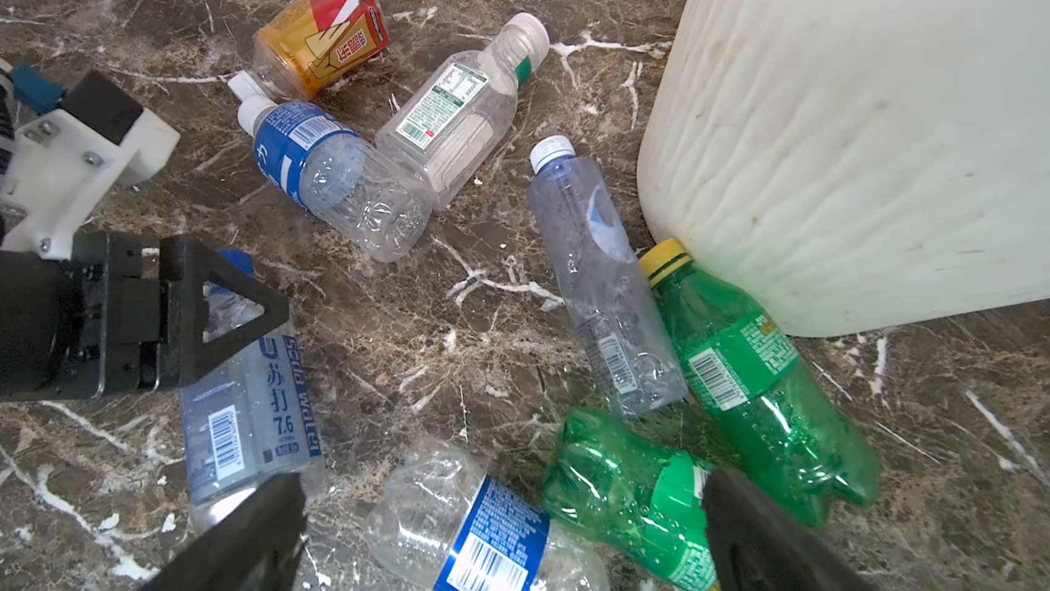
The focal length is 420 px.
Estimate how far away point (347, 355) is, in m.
0.29
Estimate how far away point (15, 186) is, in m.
0.18
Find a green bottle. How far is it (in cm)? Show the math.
Location: (807, 454)
Edges: (711, 414), (795, 350)
Size in the image = sqrt((795 - 711)^2 + (414 - 350)^2) = 106 px
Actual size ≈ 5.6 cm
Depth = focal length * actual size / size in the image = 420 * 5.6 / 106 = 22.2 cm
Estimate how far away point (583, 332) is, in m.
0.26
